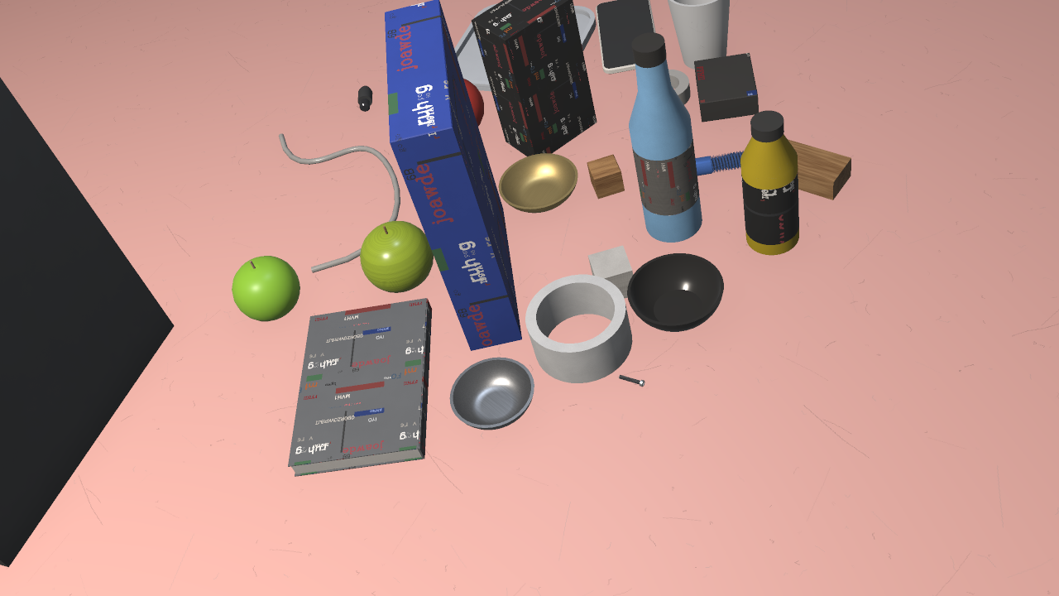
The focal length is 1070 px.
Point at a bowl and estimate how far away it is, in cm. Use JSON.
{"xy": [492, 393], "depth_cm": 102.7}
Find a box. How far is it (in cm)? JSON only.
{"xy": [536, 72], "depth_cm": 116.5}
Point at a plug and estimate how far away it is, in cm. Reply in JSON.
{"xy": [365, 98], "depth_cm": 137.2}
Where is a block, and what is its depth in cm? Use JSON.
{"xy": [612, 267], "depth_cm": 105.9}
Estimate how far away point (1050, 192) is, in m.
1.057
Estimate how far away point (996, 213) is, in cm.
105.3
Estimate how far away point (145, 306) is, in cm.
113.9
